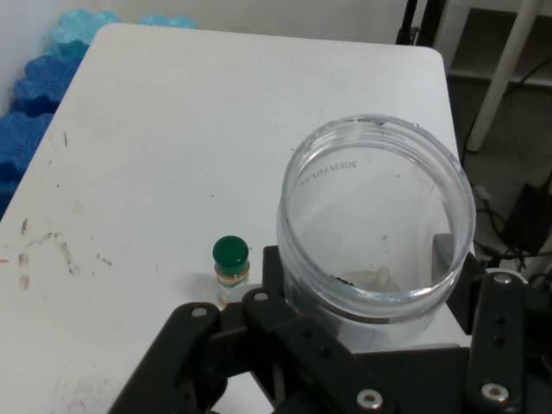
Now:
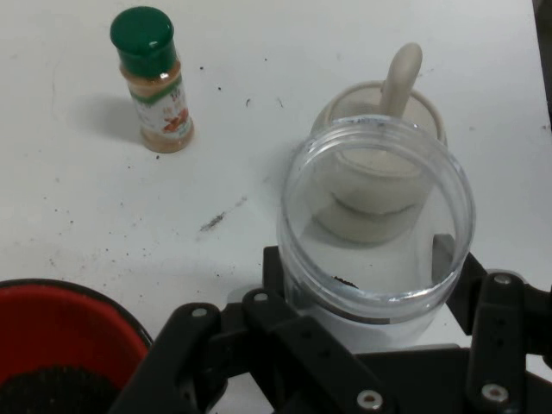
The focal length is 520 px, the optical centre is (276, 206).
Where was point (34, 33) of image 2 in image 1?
[138, 227]
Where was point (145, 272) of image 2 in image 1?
[229, 394]
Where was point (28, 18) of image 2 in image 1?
[133, 216]
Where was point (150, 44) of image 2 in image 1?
[237, 260]
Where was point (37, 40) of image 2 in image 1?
[142, 233]
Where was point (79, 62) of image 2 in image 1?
[171, 248]
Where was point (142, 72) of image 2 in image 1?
[229, 273]
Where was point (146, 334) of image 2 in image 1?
out of view
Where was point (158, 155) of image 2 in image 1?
hidden
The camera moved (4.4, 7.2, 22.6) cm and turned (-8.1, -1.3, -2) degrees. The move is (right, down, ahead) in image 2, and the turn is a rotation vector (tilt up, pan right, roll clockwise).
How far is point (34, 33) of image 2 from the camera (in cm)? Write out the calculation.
Same point in image 1: (138, 227)
Lens distortion: small
Corrected for the turn = (138, 227) rotated by (8.1, 1.3, 2) degrees = (151, 149)
Parallax in x = 151 - 34 = 117 px
Pixels from centre = 151 - 276 = -125 px
Depth = (focal length * move right - pixels from centre * move ahead) / parallax = (520 * 4.4 - (-125) * 22.6) / 117 = (2288 - (-2825)) / 117 = 5113 / 117 = 43.7 cm
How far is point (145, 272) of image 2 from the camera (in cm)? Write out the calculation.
Same point in image 1: (229, 394)
Lens distortion: small
Corrected for the turn = (229, 394) rotated by (8.1, 1.3, 2) degrees = (237, 313)
Parallax in x = 237 - 145 = 92 px
Pixels from centre = 237 - 276 = -39 px
Depth = (focal length * move right - pixels from centre * move ahead) / parallax = (520 * 4.4 - (-39) * 22.6) / 92 = (2288 - (-881.4)) / 92 = 3169.4 / 92 = 34.5 cm
